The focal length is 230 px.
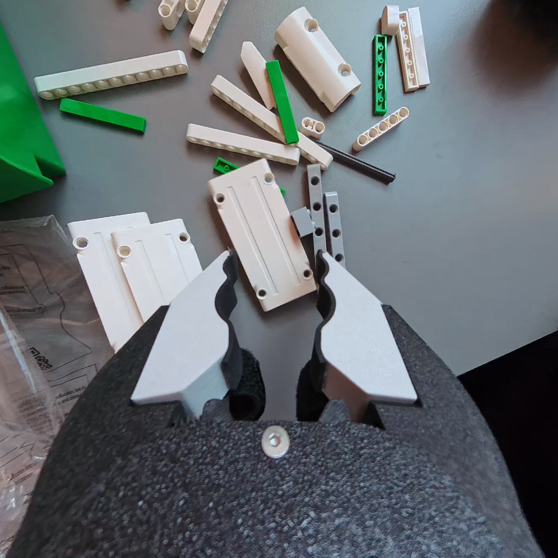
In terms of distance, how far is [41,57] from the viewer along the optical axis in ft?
0.46

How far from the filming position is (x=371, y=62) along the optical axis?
0.15 m

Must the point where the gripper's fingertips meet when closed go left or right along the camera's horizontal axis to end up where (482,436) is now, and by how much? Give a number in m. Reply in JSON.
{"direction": "right", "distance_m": 0.047}

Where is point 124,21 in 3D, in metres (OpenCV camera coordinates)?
(-0.093, -0.155, 0.141)

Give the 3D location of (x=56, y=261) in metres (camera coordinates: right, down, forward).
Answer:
(-0.128, -0.010, 0.135)

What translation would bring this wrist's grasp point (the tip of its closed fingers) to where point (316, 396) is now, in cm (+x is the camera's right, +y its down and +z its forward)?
(2.6, 9.6, 1.0)

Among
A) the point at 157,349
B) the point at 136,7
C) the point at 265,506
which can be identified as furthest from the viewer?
the point at 136,7

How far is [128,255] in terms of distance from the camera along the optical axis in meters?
0.13

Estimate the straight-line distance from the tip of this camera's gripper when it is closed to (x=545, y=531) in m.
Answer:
0.29

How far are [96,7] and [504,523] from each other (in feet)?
0.90

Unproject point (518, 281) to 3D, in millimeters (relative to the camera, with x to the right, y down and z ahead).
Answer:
(176, 2, 172)

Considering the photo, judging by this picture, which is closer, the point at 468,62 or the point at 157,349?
the point at 157,349

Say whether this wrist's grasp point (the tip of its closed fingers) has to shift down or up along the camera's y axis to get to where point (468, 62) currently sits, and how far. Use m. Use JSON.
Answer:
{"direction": "up", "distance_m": 0.133}

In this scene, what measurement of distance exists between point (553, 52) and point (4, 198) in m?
0.35

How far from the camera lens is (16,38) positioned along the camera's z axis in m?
0.14

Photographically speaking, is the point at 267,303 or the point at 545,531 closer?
the point at 267,303

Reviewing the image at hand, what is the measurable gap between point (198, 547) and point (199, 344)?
0.05 metres

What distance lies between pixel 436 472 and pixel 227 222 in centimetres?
13.7

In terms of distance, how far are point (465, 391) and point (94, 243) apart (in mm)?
174

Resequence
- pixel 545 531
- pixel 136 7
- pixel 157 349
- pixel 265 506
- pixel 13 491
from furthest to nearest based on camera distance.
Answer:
pixel 545 531
pixel 136 7
pixel 13 491
pixel 157 349
pixel 265 506

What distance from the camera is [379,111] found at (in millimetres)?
153

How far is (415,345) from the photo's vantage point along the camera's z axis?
7.7 cm

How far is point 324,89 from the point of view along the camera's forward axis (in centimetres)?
14.5

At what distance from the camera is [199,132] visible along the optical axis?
0.14 meters

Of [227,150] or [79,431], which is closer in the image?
[79,431]

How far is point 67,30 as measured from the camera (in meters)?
0.14

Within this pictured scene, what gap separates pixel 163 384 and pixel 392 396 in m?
0.06
